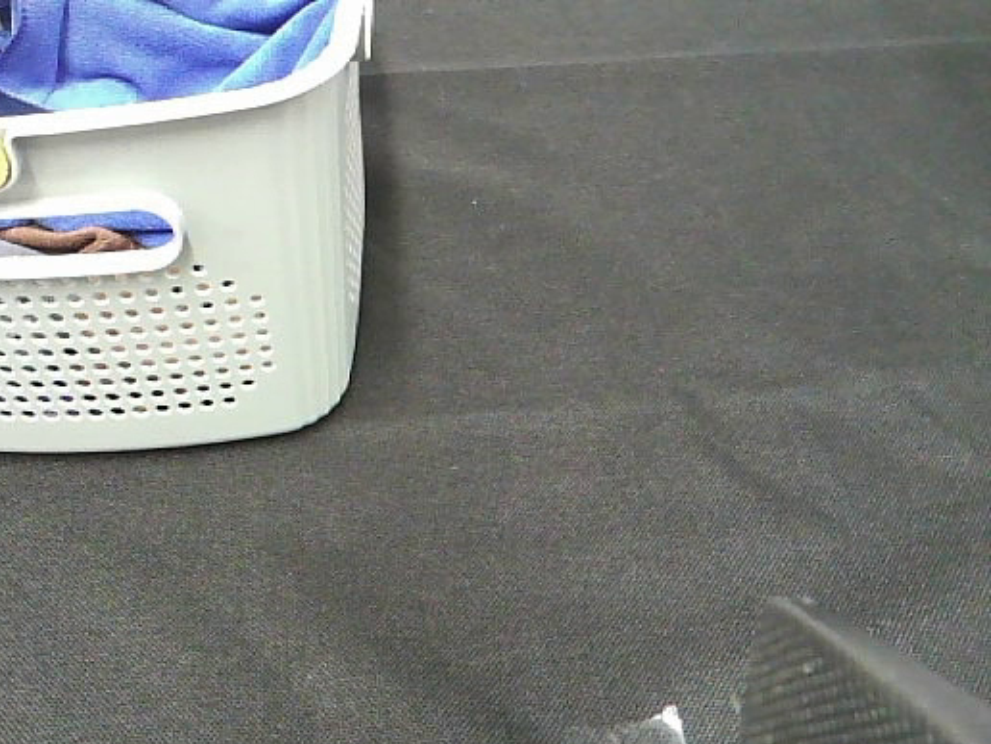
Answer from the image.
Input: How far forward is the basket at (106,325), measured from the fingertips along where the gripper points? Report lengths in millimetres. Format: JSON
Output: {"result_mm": 283}
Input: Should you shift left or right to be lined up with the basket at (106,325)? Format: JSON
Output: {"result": "left"}
